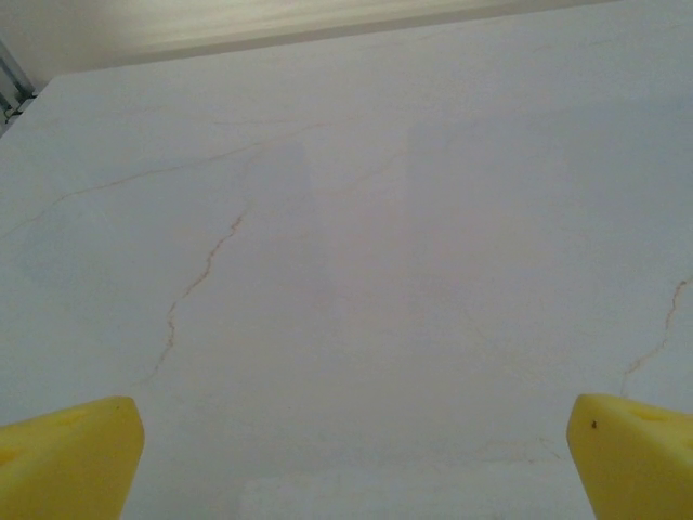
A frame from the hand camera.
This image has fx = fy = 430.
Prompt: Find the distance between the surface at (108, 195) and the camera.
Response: 261 millimetres

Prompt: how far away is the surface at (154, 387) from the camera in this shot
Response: 172 millimetres

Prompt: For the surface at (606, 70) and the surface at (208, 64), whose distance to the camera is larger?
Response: The surface at (208, 64)

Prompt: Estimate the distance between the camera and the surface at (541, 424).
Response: 147 millimetres

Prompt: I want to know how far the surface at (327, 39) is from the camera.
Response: 375 millimetres

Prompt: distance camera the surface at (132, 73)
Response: 376 millimetres

